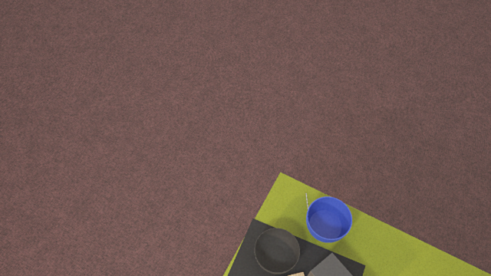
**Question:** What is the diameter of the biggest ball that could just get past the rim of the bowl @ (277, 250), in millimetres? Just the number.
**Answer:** 103

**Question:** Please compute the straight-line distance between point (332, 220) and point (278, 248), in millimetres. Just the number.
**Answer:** 154

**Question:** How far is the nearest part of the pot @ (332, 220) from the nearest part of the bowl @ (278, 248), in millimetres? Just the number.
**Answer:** 41

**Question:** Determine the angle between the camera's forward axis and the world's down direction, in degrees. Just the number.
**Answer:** 30

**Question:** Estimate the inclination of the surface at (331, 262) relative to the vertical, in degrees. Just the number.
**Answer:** 90

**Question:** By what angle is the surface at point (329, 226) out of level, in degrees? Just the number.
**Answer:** 0

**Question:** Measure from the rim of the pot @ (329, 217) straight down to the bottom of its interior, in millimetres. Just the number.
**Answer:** 56

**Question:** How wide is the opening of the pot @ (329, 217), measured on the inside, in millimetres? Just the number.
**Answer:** 103

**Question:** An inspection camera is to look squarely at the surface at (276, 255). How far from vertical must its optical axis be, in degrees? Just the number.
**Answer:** 0

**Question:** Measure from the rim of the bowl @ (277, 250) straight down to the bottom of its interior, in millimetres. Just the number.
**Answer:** 48

